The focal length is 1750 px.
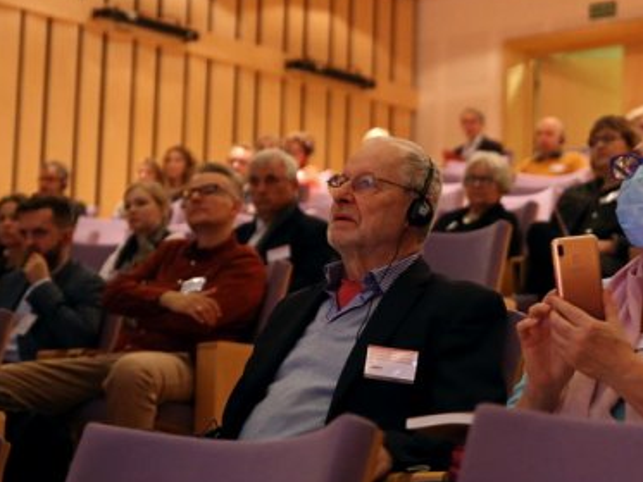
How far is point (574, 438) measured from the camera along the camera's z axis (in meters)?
1.92

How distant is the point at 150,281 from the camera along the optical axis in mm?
5260

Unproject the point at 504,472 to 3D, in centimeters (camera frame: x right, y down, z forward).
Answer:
(20, 26, 195)

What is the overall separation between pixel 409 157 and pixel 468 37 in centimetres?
1165

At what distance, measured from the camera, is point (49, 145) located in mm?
12468

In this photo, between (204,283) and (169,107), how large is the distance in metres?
8.40

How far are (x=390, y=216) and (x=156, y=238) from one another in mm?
2958

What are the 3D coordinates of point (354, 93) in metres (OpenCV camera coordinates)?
(0.28, -1.25, 14.79)

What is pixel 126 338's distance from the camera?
521 cm

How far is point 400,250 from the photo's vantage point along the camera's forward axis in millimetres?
3507

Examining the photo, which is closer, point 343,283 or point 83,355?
point 343,283

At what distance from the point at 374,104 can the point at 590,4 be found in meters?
2.06

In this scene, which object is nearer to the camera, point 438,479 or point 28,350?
point 438,479

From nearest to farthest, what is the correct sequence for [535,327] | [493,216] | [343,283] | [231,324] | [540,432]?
[540,432] → [535,327] → [343,283] → [231,324] → [493,216]

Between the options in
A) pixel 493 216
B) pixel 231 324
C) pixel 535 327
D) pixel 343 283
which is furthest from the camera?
pixel 493 216

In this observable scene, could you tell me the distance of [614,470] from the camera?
188 cm

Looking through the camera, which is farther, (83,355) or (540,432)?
(83,355)

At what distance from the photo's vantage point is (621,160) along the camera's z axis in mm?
2840

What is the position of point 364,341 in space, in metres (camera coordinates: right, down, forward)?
(0.08, 0.18, 3.21)

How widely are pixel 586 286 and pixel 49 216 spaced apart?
3.53m

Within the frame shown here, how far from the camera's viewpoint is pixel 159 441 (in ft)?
7.59

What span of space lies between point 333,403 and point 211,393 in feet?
5.30

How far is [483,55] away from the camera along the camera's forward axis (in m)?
14.9
